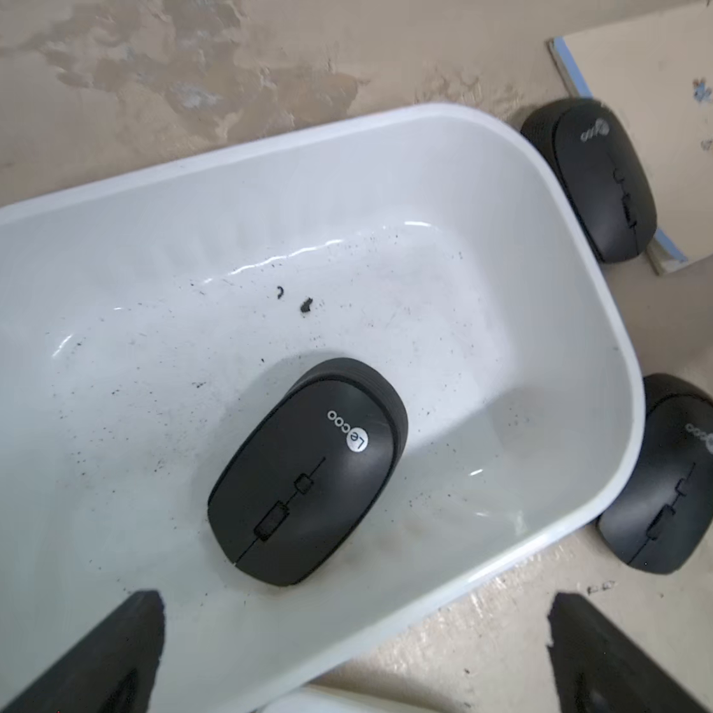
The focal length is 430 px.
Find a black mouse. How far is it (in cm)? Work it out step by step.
Position in the image: (302, 482)
Edge pixels: (257, 426), (363, 517)
Size in the image = sqrt((363 - 257)^2 + (517 - 426)^2) = 140 px
True size ≈ 5.6 cm
Depth = focal length * true size / size in the image = 430 * 5.6 / 140 = 17.2 cm
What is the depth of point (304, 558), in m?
0.170
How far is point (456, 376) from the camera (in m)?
0.224
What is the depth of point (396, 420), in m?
0.188
